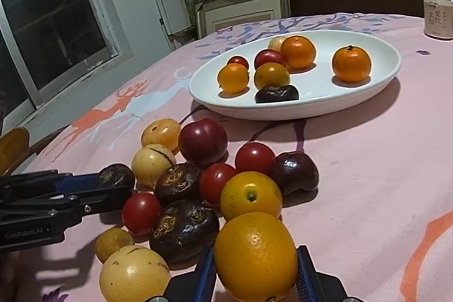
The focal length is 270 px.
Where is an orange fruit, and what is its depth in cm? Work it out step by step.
Pixel: (255, 257)
Edges: (214, 259), (297, 259)
Span in pixels = 297 - 214 = 83 px
True span: about 3.4 cm
Depth = focal length * true span / span in pixels = 270 * 3.4 / 83 = 11.1 cm
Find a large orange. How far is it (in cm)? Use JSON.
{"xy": [297, 48], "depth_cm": 30.7}
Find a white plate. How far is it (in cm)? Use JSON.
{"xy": [316, 102], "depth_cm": 20.8}
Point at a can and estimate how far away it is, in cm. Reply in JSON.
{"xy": [436, 6], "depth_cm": 34.6}
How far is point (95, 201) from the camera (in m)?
0.17
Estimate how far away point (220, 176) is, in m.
0.18
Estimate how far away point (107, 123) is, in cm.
37.6
